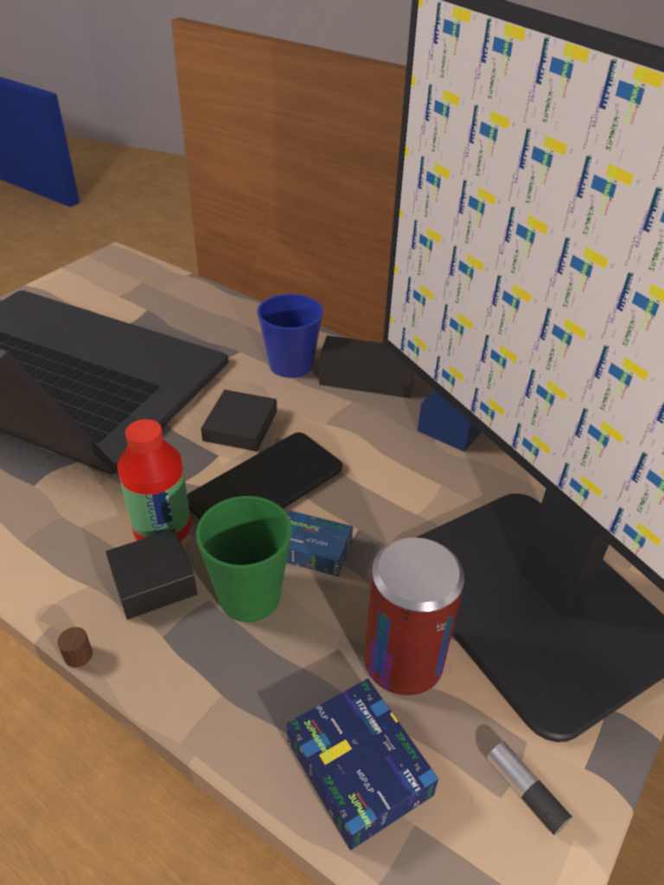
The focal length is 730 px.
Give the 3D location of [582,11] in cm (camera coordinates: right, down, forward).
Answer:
(77.8, -134.0, 225.9)

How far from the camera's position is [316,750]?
20.21 inches

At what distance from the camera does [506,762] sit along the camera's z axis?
52.3 centimetres

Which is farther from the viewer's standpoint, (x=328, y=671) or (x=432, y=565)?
(x=328, y=671)

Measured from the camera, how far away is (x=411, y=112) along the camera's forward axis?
56.2 centimetres

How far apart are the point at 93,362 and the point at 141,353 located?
0.057 metres

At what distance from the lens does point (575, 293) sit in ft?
1.572

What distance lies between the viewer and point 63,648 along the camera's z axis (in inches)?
22.60

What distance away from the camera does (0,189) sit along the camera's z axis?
2.770 m

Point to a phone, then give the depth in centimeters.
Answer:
(271,474), 74.9 centimeters

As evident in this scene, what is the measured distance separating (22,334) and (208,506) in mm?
397

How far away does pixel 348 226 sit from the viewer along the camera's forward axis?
1.086 metres

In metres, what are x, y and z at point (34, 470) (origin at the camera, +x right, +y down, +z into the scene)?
(-0.310, 0.029, 0.757)

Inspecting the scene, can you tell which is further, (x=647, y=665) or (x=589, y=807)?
(x=647, y=665)

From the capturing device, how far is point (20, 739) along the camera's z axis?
118.3 centimetres

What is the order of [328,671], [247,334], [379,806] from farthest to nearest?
[247,334]
[328,671]
[379,806]

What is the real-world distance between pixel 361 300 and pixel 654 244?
0.757m

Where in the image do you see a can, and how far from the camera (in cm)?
(411, 614), 50.2 cm

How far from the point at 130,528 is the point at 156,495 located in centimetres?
8.4
